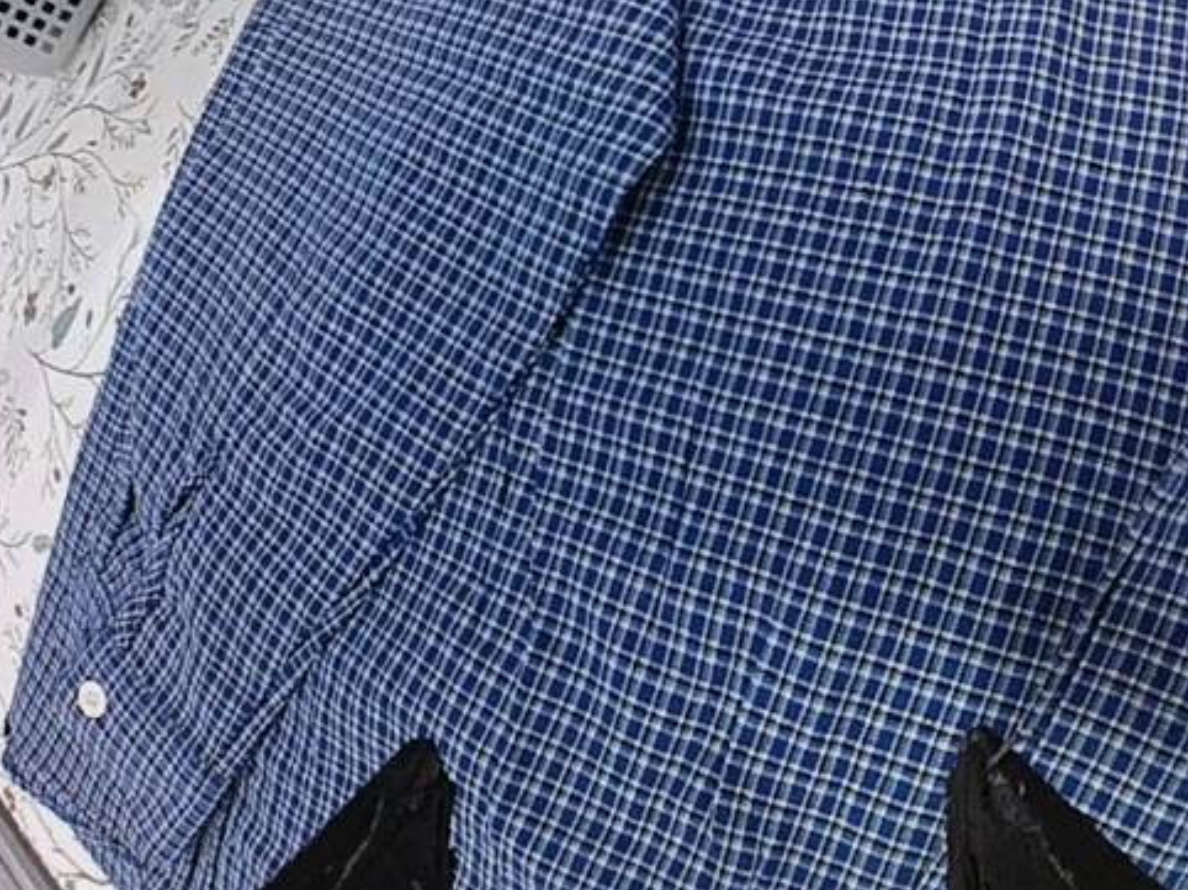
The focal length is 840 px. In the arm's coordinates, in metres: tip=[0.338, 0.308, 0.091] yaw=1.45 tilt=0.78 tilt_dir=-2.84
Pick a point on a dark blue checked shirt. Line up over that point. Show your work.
Dark blue checked shirt: pixel (757, 316)
Where the gripper would land: (838, 686)
Offset right in the picture ≈ -0.015 m
Offset up in the picture ≈ 0.081 m
Picture right, in the arm's axes = (cos(yaw), sin(yaw)) = (cos(1.45), sin(1.45)) = (0.121, 0.993)
Picture up, in the arm's axes = (-sin(yaw), cos(yaw)) = (-0.993, 0.121)
Move = offset right * picture right + offset up * picture up = -0.015 * (0.121, 0.993) + 0.081 * (-0.993, 0.121) = (-0.082, -0.005) m
New position = tip + move = (0.338, 0.308) + (-0.082, -0.005) = (0.256, 0.303) m
Length of the move = sqrt((-0.082)^2 + (-0.005)^2) = 0.082 m
Lined up to begin with (within 0.02 m)? 0.082 >= 0.02, so no
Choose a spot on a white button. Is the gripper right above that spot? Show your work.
White button: pixel (94, 698)
Where the gripper would land: (838, 686)
Offset right in the picture ≈ -0.252 m
Offset up in the picture ≈ -0.031 m
Picture right, in the arm's axes = (cos(yaw), sin(yaw)) = (cos(1.45), sin(1.45)) = (0.121, 0.993)
Picture up, in the arm's axes = (-sin(yaw), cos(yaw)) = (-0.993, 0.121)
Move = offset right * picture right + offset up * picture up = -0.252 * (0.121, 0.993) + (-0.031) * (-0.993, 0.121) = (0.000, -0.254) m
New position = tip + move = (0.338, 0.308) + (0.000, -0.254) = (0.338, 0.054) m
Length of the move = sqrt(0.000^2 + (-0.254)^2) = 0.254 m
Lined up (within 0.02 m)? 0.254 >= 0.02, so no
